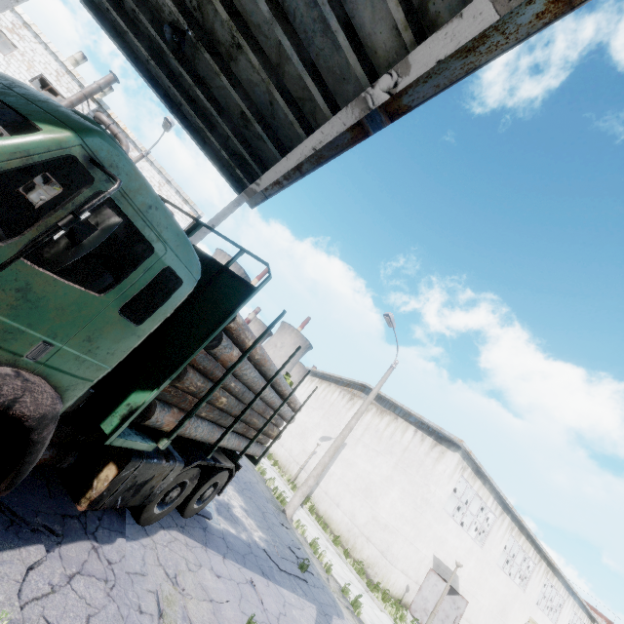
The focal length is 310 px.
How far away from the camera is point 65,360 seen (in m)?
2.73

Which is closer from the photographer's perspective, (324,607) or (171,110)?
(324,607)

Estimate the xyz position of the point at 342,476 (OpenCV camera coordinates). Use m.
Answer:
(1.97, 10.54, 20.02)

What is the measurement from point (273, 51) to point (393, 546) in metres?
19.7

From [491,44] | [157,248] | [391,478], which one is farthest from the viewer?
[391,478]

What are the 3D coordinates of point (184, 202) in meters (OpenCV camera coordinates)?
(-10.81, -9.32, 26.50)

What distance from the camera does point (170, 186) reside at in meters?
25.9

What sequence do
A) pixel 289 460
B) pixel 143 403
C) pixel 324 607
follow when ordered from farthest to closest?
pixel 289 460 > pixel 324 607 > pixel 143 403

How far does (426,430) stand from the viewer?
1872cm

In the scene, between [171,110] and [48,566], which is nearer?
[48,566]

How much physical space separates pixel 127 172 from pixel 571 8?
475cm

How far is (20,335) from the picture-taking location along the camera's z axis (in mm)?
2354

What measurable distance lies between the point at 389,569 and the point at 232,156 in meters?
18.9

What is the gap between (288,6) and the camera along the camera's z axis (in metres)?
5.71

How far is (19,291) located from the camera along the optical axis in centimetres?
220

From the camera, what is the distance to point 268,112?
7875 millimetres

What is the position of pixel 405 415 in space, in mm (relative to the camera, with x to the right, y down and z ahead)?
(6090, 6791, 20406)

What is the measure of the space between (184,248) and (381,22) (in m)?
4.94

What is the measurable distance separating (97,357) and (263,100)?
7.40 metres

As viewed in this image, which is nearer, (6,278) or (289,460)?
(6,278)

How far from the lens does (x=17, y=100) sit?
2207mm

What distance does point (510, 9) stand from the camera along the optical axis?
329cm

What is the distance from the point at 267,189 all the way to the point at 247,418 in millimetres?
7299
